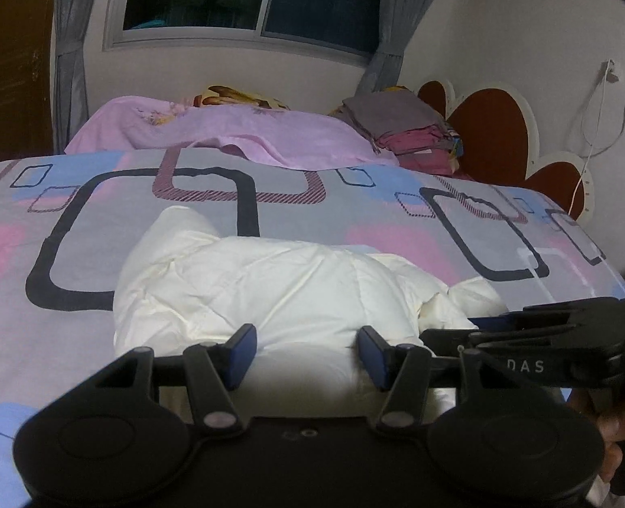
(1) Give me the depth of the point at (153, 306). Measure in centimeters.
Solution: 14 centimeters
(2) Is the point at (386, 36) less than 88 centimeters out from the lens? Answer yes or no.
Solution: no
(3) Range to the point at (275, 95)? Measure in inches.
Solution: 66 inches
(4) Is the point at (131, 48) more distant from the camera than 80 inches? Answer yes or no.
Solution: no
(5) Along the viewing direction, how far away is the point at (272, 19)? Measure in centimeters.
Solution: 139 centimeters
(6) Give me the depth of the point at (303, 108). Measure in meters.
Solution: 1.80 meters
